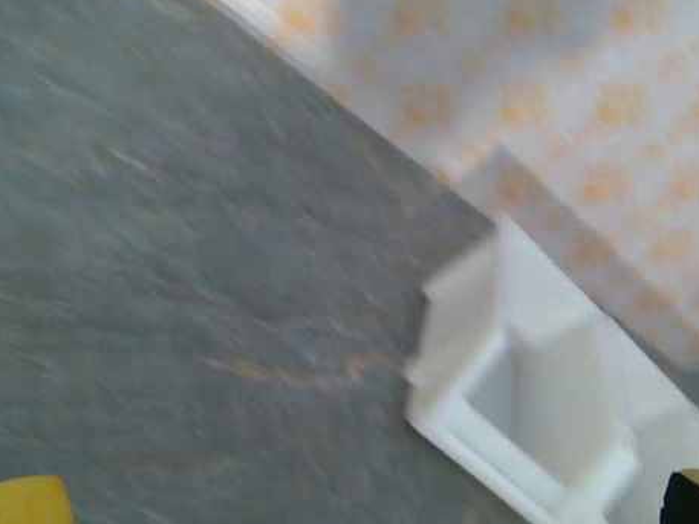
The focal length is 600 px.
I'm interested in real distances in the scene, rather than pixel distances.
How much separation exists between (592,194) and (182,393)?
0.531 meters

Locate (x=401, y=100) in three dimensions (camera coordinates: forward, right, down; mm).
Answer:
(572, 49, -153)

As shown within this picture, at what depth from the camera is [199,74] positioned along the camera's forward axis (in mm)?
416

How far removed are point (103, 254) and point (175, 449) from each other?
0.097 m

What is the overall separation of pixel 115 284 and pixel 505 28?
40.7 cm

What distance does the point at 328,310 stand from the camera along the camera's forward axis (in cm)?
36.8

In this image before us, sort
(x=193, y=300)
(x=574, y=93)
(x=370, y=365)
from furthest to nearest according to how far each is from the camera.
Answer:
(x=574, y=93)
(x=370, y=365)
(x=193, y=300)

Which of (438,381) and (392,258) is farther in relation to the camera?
(392,258)

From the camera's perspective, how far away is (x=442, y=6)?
51.0 cm

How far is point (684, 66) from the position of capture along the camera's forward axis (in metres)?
0.548

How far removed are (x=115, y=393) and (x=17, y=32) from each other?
20.7cm

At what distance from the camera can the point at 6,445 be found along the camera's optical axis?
0.207 meters

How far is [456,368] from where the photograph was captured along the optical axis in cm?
33.2

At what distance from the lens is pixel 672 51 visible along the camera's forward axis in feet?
1.767

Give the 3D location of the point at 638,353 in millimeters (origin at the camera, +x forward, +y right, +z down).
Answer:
(469, 229, 73)

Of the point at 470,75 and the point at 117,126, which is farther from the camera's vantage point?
the point at 470,75

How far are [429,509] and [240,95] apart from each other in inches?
12.03

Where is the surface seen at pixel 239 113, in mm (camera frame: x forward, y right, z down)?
(422, -76, -103)

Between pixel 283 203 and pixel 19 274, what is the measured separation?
0.183m

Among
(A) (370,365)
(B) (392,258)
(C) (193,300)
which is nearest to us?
(C) (193,300)

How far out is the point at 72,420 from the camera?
0.746ft

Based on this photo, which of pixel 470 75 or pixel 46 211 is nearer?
pixel 46 211

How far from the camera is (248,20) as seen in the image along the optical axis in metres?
0.511
